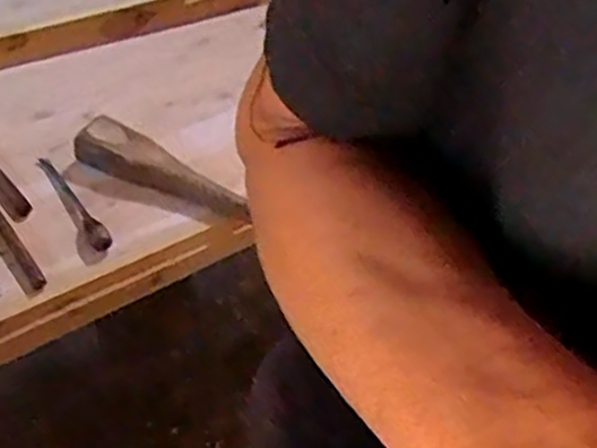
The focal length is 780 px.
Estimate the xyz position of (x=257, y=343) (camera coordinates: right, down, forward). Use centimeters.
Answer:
(-8.7, 24.7, 160.5)

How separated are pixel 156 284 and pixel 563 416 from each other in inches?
33.13

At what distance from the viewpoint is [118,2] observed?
139.2 cm

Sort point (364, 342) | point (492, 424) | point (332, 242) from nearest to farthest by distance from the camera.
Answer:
point (492, 424)
point (364, 342)
point (332, 242)

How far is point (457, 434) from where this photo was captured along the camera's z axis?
0.22 metres

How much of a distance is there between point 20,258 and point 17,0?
589 millimetres

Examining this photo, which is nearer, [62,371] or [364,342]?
[364,342]

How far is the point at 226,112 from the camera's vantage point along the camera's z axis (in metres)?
1.18

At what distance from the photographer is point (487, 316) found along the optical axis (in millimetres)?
246

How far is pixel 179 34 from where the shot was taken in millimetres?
1339

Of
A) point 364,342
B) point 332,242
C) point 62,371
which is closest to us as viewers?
point 364,342

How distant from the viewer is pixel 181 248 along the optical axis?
1.00 metres

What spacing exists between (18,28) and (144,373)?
0.67m

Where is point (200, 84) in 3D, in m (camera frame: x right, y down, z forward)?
(-0.153, -0.215, 1.226)

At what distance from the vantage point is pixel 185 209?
1.01m

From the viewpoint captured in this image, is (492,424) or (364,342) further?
(364,342)

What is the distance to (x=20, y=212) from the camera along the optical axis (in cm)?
99.0

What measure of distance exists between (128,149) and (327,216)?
2.513 feet

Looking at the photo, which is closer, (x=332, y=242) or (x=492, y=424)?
(x=492, y=424)

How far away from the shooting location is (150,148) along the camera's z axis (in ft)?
3.39

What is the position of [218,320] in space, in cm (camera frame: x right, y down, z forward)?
(-16.0, 19.3, 154.0)

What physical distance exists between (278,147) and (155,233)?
2.282ft

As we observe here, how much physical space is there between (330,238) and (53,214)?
772 mm
